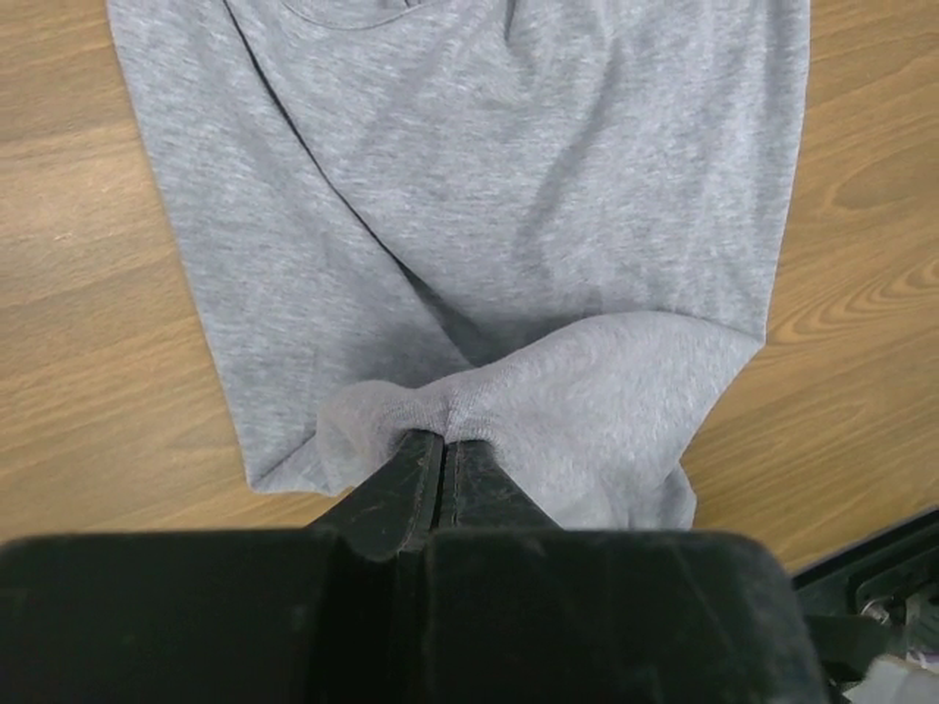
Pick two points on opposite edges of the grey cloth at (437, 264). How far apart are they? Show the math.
Real size ≈ 29.8 cm
Edges: (185, 264), (775, 264)
Apparent size = 775 − 185 = 590 px
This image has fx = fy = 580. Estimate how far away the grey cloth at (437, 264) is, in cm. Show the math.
Distance = focal length × real size ÷ apparent size = 580 × 29.8 ÷ 590 = 29.3 cm
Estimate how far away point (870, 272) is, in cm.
34.8
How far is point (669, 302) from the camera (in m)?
0.309
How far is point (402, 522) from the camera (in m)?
0.078
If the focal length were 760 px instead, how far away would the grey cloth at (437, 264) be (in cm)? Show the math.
Distance = focal length × real size ÷ apparent size = 760 × 29.8 ÷ 590 = 38.4 cm
